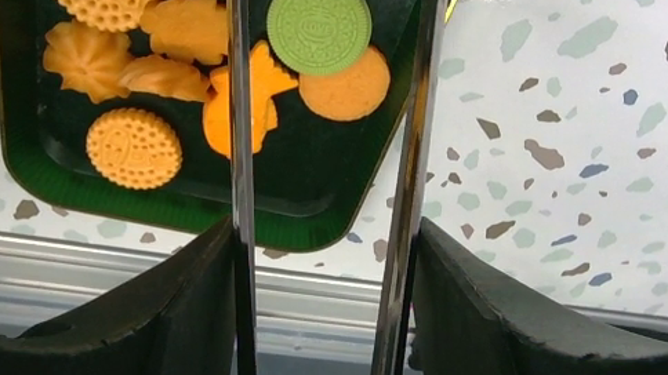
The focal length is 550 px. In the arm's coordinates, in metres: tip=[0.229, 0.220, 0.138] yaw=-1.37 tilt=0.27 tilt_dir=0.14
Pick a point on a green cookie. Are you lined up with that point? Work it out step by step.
Green cookie: at (318, 22)
Spot straight below the gripper: (323, 61)
Error right in the picture ≈ -0.002 m
Error up in the picture ≈ 0.017 m
Picture right, in the arm's axes = (cos(yaw), sin(yaw)) = (cos(-1.37), sin(-1.37)) = (0.199, -0.980)
Picture up, in the arm's axes = (-sin(yaw), cos(yaw)) = (0.980, 0.199)
Move = error right * picture right + error up * picture up = -0.002 * (0.199, -0.980) + 0.017 * (0.980, 0.199) = (0.016, 0.005) m
Goal = tip + move = (0.229, 0.220) + (0.016, 0.005) = (0.245, 0.225) m
Length of the move = sqrt(0.016^2 + 0.005^2) = 0.017 m
Lined up (within 0.02 m)? 0.017 < 0.02, so yes
